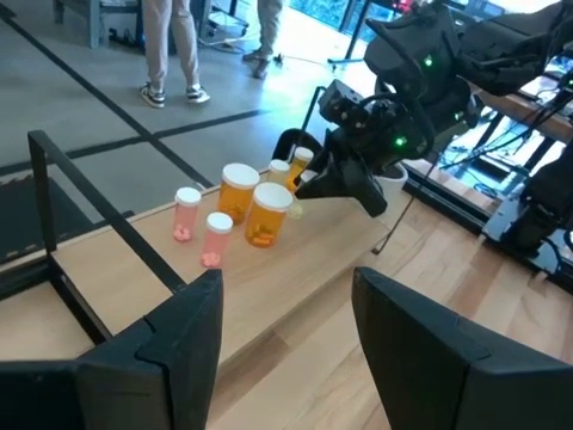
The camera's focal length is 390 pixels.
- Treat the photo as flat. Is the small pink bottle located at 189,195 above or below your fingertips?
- Above.
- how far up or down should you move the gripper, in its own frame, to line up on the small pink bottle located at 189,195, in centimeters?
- Down by 6.1 cm.
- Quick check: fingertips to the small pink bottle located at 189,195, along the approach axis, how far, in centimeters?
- 29.6 cm.
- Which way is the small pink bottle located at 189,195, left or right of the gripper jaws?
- Left.
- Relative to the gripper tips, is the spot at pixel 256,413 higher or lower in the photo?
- Lower.
